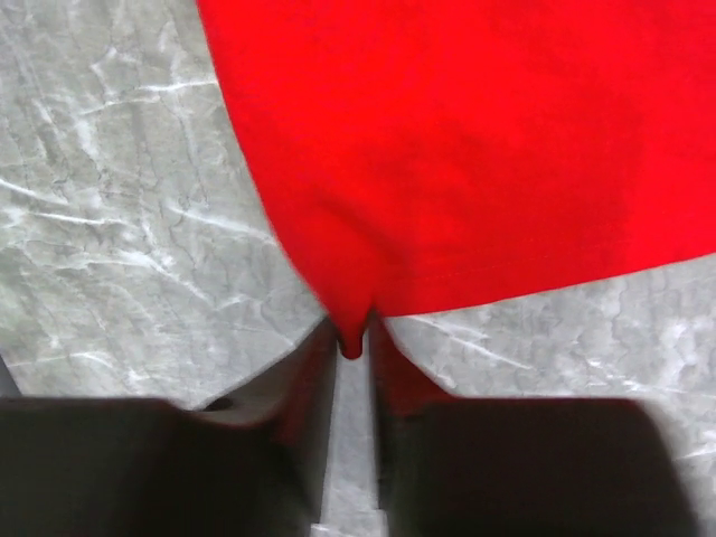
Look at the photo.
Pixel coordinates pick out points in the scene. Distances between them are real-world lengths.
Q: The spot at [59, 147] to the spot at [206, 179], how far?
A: 4 cm
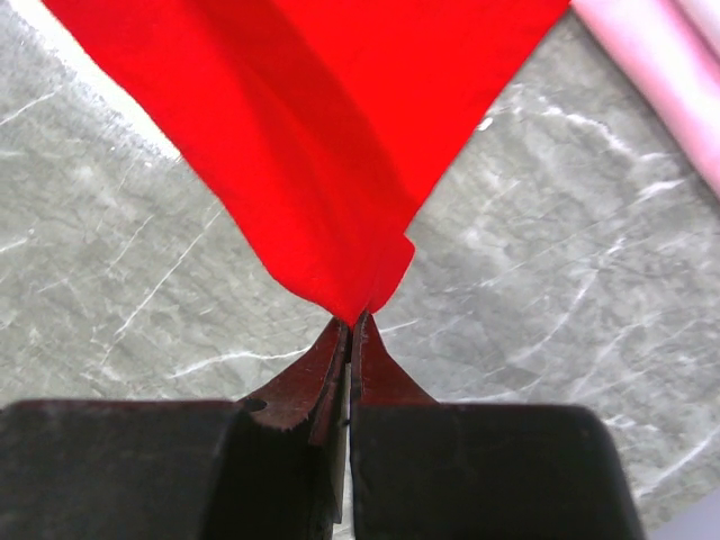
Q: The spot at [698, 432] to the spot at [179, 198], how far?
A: 31 cm
